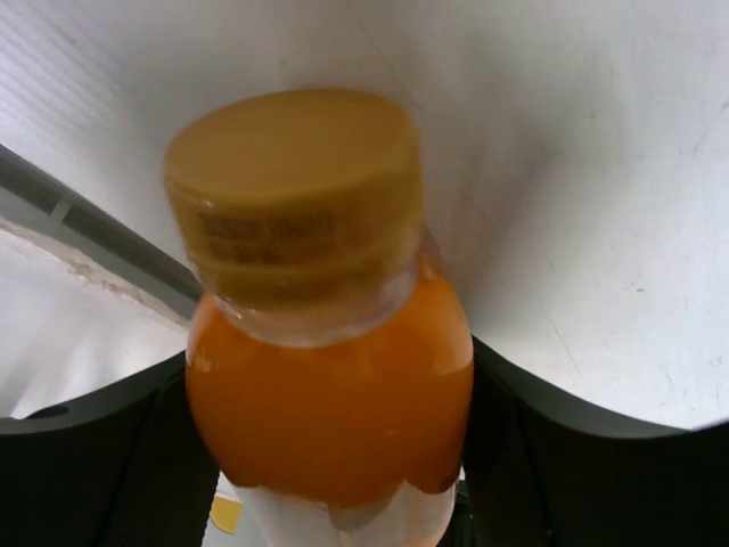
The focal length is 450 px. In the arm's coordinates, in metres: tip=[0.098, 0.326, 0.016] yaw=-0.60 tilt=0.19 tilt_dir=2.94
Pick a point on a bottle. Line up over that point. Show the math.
Bottle: pixel (330, 370)
Spot straight below the gripper: (347, 324)
Error right in the picture ~ 0.008 m (measured in the arm's xy plane; from this camera angle, the point appears left of the landing spot)
Error up in the picture ~ 0.058 m (measured in the arm's xy plane; from this camera angle, the point appears below the landing spot)
Picture right, in the arm's axes = (cos(yaw), sin(yaw)) = (cos(-0.60), sin(-0.60)) = (0.825, -0.565)
Picture up, in the arm's axes = (-sin(yaw), cos(yaw)) = (0.565, 0.825)
Move = error right * picture right + error up * picture up = 0.008 * (0.825, -0.565) + 0.058 * (0.565, 0.825) = (0.039, 0.043) m
New position = tip + move = (0.098, 0.326) + (0.039, 0.043) = (0.137, 0.369) m
Length of the move = sqrt(0.039**2 + 0.043**2) = 0.058 m
Already lined up (within 0.02 m)? 0.058 >= 0.02, so no
